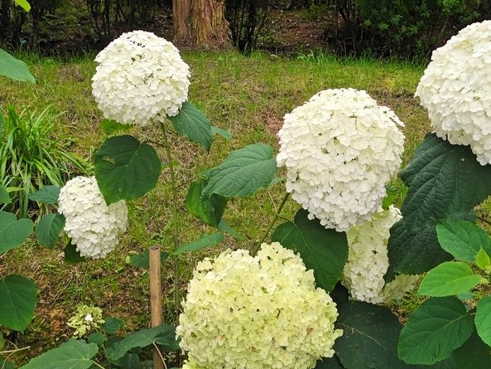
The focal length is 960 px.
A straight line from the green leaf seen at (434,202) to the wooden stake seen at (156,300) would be 72.4 cm long.
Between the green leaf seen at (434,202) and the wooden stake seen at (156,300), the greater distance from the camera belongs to the wooden stake.
